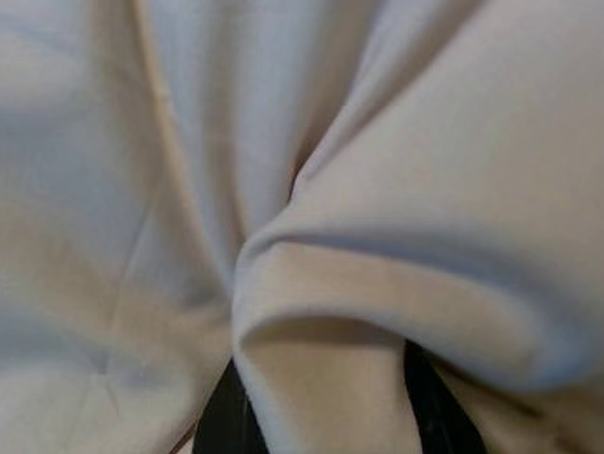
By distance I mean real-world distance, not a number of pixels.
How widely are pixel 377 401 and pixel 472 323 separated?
0.052ft

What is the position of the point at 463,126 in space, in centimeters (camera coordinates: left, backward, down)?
(-2.0, -6.7, -1.2)

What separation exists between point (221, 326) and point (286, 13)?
5.0cm

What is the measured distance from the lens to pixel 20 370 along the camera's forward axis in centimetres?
9.2

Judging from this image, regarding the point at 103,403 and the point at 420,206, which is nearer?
the point at 420,206

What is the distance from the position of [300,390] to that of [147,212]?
4.2 cm

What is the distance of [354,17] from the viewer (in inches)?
2.88

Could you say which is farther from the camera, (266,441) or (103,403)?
(103,403)

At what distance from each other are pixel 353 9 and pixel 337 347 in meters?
0.04

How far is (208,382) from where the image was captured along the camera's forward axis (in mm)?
86

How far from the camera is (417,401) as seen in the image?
0.08 meters

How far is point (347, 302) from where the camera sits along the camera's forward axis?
0.07 m

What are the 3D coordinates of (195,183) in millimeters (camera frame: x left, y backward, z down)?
(17, -85, -7)

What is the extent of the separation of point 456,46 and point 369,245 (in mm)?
27

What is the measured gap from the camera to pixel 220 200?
8.4cm

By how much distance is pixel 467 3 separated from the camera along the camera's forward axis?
0.07m

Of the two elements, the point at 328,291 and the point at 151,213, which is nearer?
the point at 328,291

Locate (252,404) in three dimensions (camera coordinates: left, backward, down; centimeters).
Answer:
(0.6, -6.4, 2.2)

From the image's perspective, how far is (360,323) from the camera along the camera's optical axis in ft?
0.22

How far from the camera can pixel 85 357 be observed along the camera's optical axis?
9.1 centimetres
